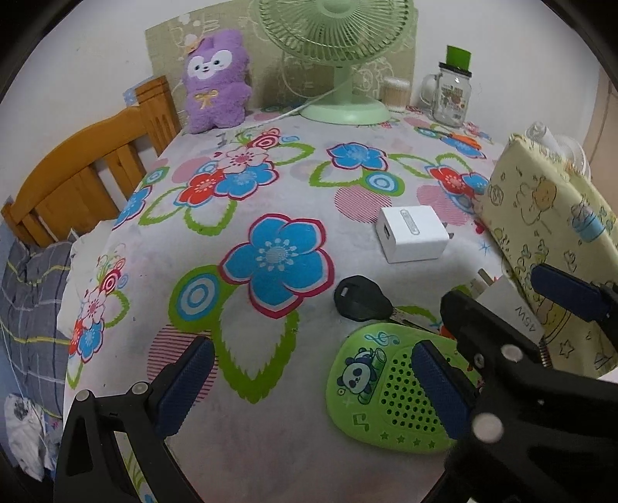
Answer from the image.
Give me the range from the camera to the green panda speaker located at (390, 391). 11.0 cm.
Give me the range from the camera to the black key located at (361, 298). 14.9 cm.
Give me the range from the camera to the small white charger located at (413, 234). 15.3 cm.
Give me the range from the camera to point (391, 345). 12.5 cm.
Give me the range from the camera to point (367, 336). 13.0 cm.
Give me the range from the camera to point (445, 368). 7.6 cm.
